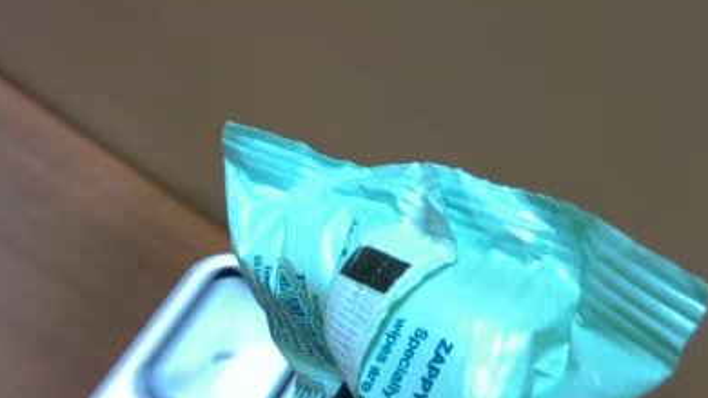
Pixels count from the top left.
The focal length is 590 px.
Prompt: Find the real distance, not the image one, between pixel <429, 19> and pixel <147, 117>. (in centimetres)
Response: ~22 centimetres.

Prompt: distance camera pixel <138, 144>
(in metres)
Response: ~0.42 metres.

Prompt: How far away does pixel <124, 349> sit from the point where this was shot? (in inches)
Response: ~15 inches.

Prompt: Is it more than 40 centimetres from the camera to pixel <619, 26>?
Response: No.

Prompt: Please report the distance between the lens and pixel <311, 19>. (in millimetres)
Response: ~289 millimetres.

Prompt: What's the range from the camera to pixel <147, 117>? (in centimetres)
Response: ~40 centimetres.

